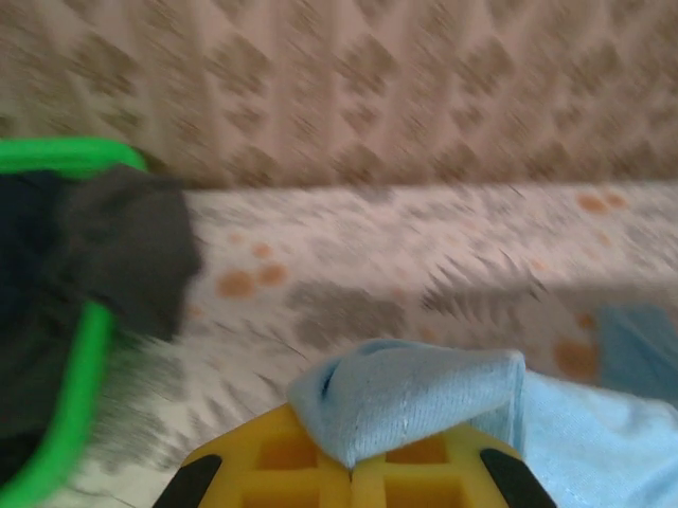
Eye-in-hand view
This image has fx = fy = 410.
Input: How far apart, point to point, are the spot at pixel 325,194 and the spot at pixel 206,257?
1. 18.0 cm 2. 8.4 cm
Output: 1
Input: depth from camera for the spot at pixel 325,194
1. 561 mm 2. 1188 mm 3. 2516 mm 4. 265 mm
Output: 1
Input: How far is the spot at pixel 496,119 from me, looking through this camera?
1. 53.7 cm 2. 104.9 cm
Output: 1
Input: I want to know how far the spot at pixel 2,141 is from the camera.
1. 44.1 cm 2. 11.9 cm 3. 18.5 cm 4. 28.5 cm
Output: 1
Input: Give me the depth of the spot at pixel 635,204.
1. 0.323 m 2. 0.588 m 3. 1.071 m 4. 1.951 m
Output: 2
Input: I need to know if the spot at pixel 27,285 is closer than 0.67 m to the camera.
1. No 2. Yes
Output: 2
